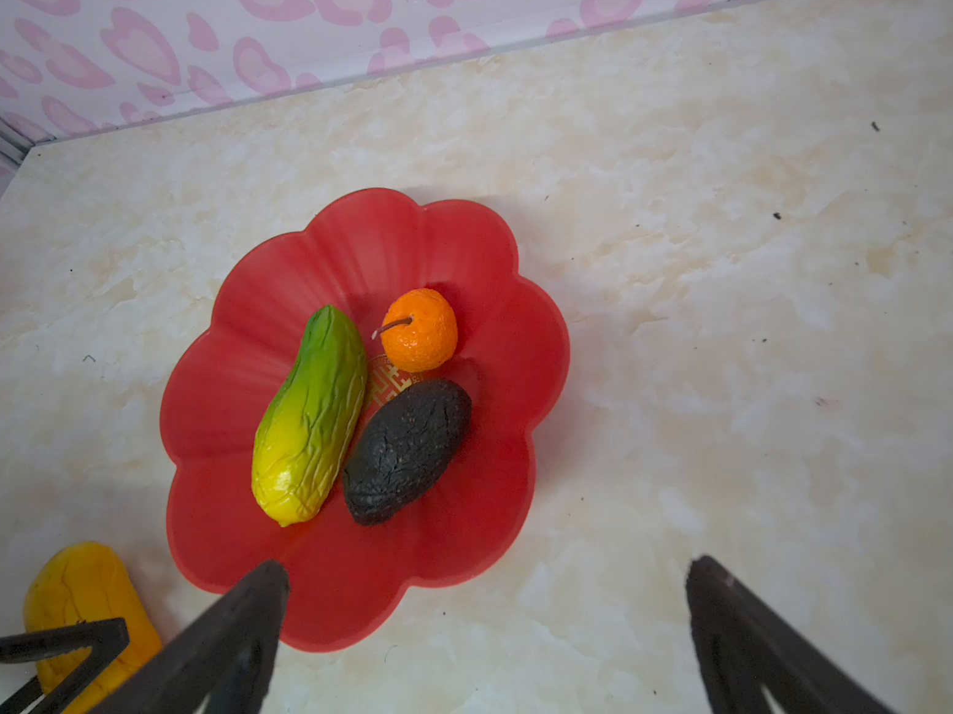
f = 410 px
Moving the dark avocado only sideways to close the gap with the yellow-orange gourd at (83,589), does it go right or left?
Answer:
left
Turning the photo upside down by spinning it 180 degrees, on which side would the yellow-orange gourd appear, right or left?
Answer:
right
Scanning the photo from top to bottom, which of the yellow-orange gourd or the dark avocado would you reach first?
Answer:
the dark avocado
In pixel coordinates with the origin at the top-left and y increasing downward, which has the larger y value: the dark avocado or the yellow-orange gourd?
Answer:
the yellow-orange gourd
